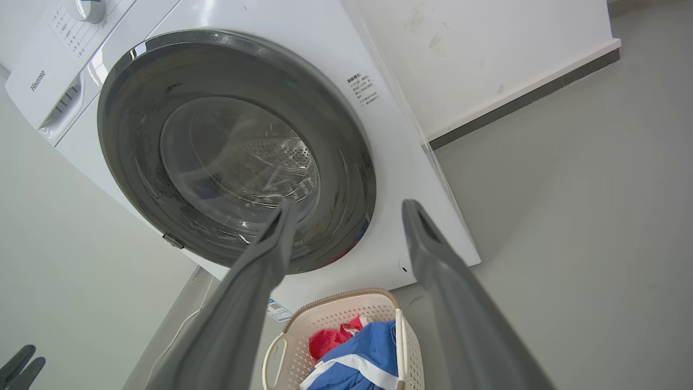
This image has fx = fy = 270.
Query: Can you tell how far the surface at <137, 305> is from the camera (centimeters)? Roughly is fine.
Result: Roughly 111 cm from the viewpoint.
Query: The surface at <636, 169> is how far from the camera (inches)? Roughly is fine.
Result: 22 in or so.
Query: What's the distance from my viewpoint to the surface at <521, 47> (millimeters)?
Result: 850 mm, roughly.
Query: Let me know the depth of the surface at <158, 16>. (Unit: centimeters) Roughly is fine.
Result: I'd estimate 36 cm.
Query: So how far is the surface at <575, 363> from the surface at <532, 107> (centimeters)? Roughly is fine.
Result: Roughly 82 cm.
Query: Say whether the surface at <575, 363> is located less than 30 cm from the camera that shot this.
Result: no
